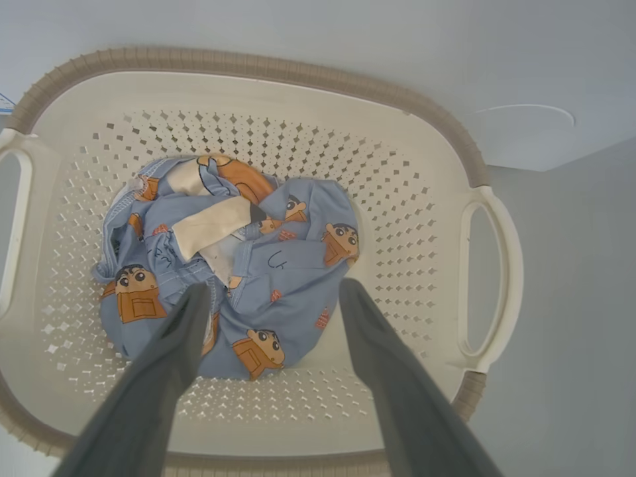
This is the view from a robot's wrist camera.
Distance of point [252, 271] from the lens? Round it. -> Its depth is about 26 cm.
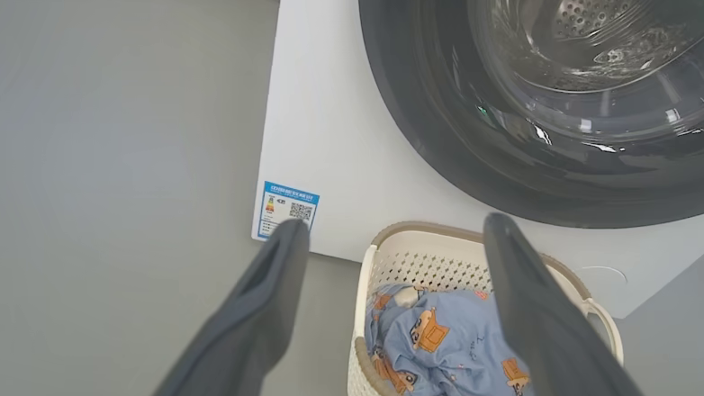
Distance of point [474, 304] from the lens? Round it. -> Its depth is about 55 cm.
